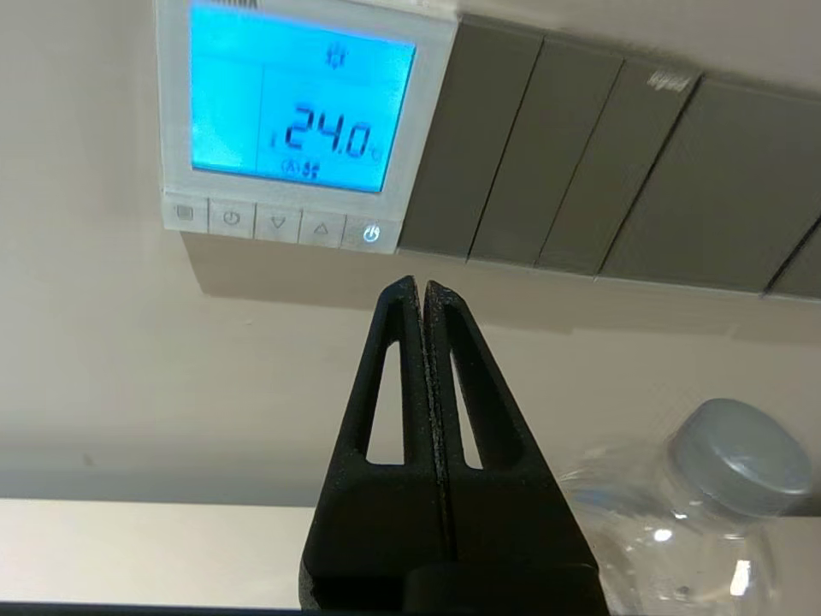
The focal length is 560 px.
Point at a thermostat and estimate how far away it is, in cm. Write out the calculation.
Pixel: (300, 79)
Edges: (160, 114), (427, 130)
Apparent span = √((427 − 160)² + (130 − 114)²) = 267 px
Actual span ≈ 8.4 cm
Depth = focal length × actual span ÷ apparent span = 560 × 8.4 ÷ 267 = 17.6 cm
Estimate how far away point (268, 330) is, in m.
0.257
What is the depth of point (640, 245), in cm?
22.3
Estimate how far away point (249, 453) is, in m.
0.319
